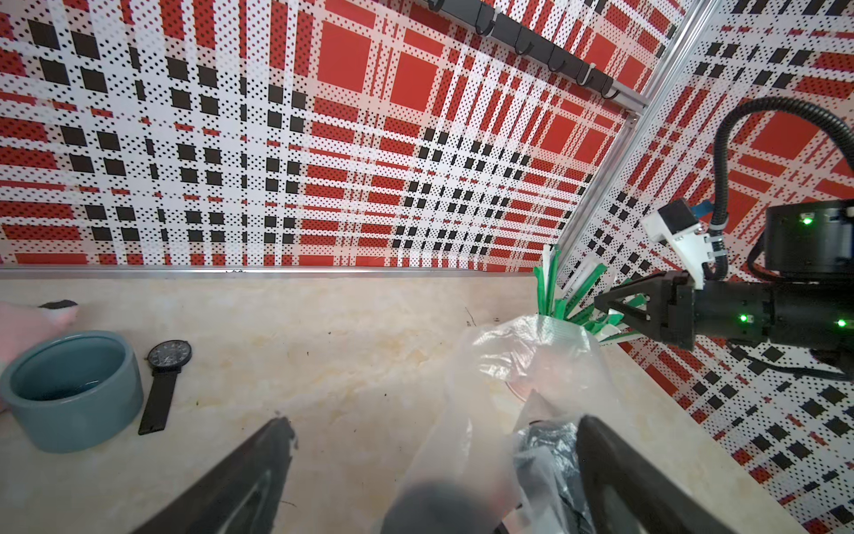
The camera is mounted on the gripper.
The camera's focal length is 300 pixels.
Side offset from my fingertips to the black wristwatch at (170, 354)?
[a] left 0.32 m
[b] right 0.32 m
a

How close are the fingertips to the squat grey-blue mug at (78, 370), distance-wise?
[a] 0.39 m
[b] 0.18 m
a

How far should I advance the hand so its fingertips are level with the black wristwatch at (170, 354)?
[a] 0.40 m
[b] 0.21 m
b

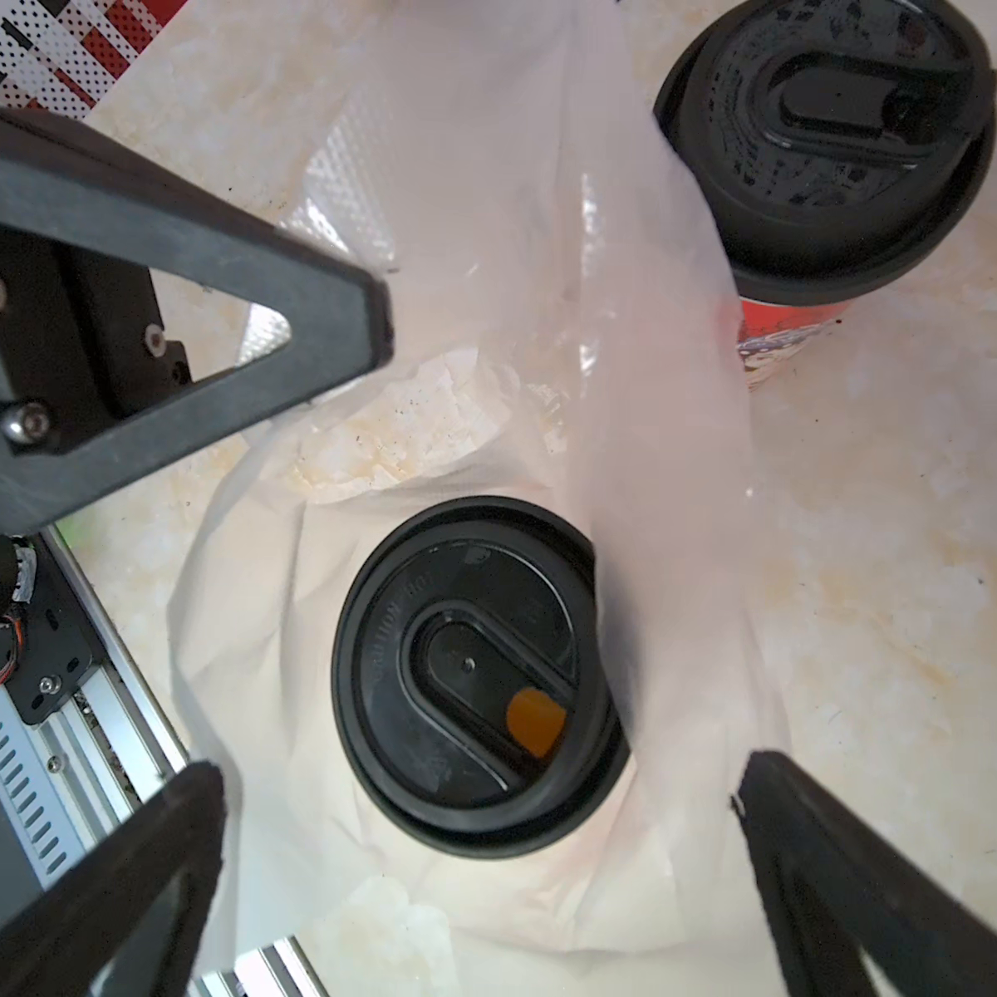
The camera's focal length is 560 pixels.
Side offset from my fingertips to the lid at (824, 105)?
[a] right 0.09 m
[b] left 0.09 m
a

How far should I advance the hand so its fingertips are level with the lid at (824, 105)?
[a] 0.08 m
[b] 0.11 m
b

